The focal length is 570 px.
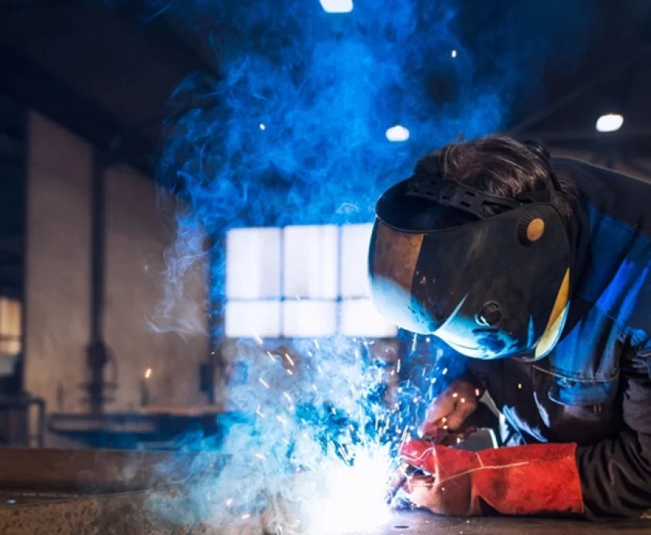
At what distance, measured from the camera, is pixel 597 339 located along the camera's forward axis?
50.6 inches

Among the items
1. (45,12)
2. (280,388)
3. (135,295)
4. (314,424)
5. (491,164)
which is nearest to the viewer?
(491,164)

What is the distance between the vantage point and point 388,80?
175 inches

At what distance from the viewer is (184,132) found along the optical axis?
4711mm

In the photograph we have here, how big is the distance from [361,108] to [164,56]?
5.32 feet

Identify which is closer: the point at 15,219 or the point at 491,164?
the point at 491,164

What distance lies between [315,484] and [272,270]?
4.81 meters

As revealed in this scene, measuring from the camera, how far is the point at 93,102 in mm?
5934

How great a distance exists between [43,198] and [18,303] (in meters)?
1.11

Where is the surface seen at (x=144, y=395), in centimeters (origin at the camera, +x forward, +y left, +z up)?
(671, 211, -150)

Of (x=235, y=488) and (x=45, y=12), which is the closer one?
(x=235, y=488)

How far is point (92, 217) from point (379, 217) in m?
6.01

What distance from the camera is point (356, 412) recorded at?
182 centimetres

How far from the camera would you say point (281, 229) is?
20.4 feet

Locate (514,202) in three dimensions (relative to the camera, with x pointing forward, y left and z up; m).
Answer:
(1.13, -0.37, 0.13)

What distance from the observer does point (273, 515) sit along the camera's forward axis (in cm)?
129

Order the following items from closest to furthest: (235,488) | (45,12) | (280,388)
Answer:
1. (235,488)
2. (280,388)
3. (45,12)

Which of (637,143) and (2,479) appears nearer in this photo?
(2,479)

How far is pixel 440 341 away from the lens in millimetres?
1743

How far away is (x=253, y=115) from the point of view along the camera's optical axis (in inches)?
168

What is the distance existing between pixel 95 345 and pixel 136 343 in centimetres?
59

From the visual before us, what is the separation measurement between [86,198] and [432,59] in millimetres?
4214

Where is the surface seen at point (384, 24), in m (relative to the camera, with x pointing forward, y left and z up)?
(3.95, -0.40, 1.67)
